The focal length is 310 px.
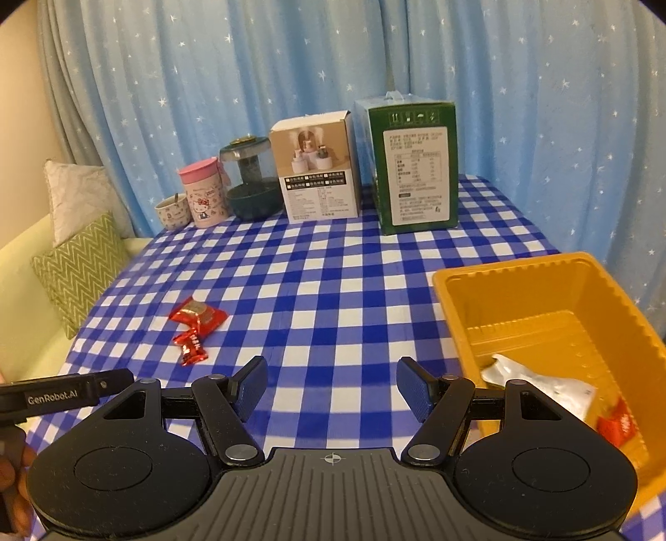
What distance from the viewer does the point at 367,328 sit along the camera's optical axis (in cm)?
33.9

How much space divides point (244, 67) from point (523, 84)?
710 millimetres

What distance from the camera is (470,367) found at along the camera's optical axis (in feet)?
0.679

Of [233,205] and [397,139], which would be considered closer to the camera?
[397,139]

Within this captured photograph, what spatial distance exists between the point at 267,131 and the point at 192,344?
0.671 m

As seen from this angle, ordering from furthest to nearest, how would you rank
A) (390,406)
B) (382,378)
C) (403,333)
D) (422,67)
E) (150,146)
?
1. (150,146)
2. (422,67)
3. (403,333)
4. (382,378)
5. (390,406)

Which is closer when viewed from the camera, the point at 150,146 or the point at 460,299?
the point at 460,299

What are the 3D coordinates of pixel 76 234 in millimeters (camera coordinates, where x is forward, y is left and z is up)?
(913, 1011, 212)

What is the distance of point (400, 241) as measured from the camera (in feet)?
1.520

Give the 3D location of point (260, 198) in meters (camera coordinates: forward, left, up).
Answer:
(0.586, 0.140, 0.175)

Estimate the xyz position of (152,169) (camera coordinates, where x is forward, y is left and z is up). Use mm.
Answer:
(1030, 714, 471)

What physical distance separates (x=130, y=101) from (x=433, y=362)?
1293mm

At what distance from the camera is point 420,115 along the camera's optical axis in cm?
36.6

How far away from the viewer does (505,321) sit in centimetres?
30.6

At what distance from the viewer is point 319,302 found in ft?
1.266

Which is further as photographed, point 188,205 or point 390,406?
point 188,205

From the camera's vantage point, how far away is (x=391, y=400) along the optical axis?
10.46 inches

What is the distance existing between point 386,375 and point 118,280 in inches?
21.33

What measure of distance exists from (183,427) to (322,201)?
430 millimetres

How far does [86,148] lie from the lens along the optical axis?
1.043 m

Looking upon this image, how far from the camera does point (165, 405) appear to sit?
0.075 m

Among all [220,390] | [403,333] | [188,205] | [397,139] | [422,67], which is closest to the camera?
[220,390]

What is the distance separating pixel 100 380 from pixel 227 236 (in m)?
0.442
